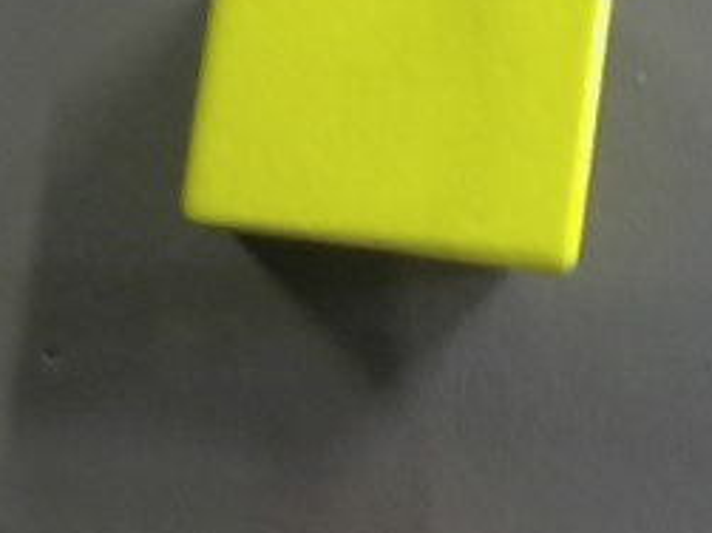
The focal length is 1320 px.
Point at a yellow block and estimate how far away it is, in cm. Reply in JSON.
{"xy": [415, 4], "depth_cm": 16.3}
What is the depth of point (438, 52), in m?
0.162
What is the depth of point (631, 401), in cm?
20.9
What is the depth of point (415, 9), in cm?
16.3
